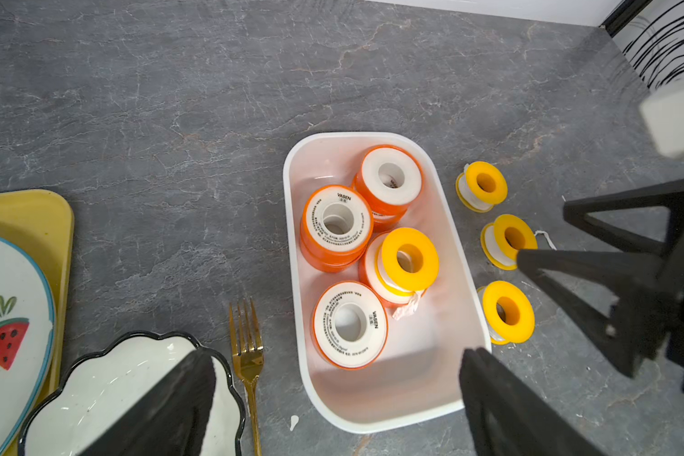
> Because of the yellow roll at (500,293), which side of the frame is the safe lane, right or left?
left
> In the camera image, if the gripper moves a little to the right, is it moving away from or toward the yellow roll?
toward
